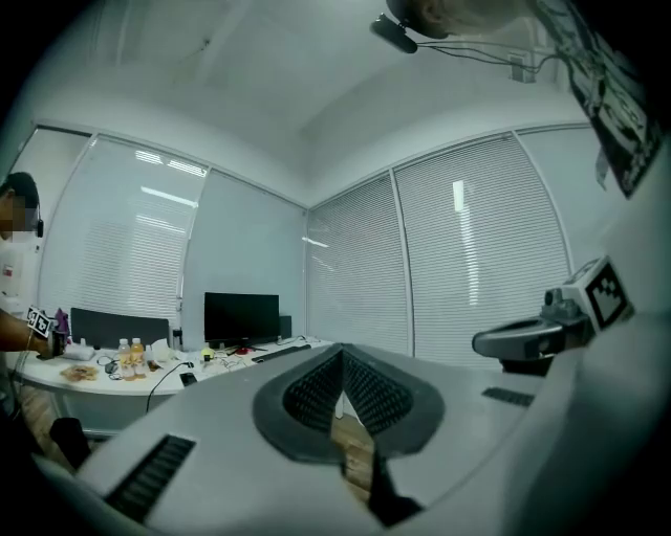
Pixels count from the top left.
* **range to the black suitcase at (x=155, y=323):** no black suitcase in this image
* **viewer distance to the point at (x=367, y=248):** 4.8 ft
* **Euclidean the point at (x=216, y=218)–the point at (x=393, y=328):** 6.1 ft
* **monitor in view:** yes
